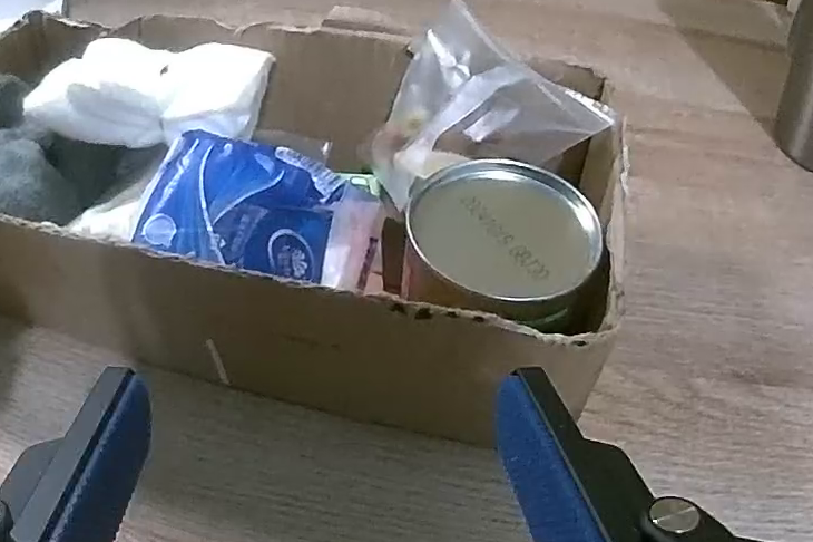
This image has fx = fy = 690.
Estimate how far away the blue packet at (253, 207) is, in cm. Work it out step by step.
Real size ≈ 5.8 cm
Edges: (154, 181), (333, 228)
Apparent size = √((333 - 154)² + (228 - 181)²) = 185 px
Depth = focal length · real size / apparent size = 690 · 5.8 / 185 = 21.6 cm
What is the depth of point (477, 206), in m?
0.190
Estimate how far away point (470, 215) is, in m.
0.187
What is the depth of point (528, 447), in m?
0.098
